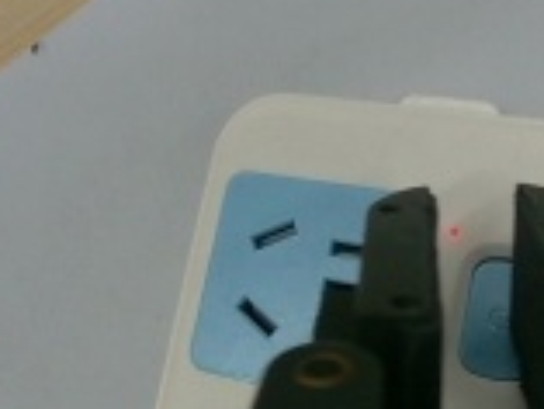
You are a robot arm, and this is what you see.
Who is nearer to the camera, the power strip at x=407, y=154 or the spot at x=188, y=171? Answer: The power strip at x=407, y=154, I think.
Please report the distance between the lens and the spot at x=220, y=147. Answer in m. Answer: Roughly 0.137 m from the viewpoint.
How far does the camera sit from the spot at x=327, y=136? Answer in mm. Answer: That's 130 mm.
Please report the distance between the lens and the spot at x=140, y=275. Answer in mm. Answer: I'd say 173 mm.
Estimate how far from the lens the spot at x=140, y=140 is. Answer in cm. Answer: Maybe 18.1 cm.
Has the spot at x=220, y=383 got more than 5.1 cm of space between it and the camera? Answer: Yep.
